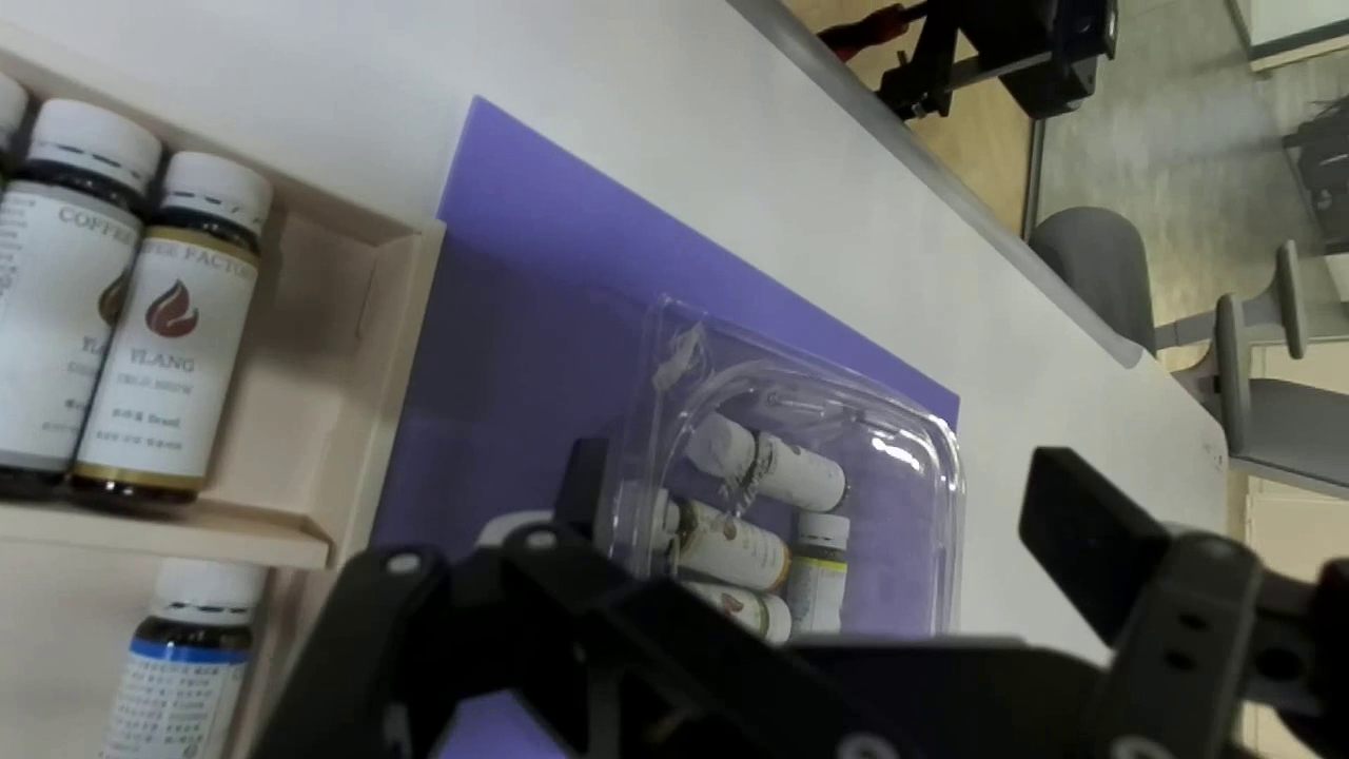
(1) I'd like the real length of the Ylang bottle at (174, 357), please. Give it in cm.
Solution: About 7.7 cm.
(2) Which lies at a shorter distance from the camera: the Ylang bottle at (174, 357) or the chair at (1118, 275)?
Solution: The Ylang bottle.
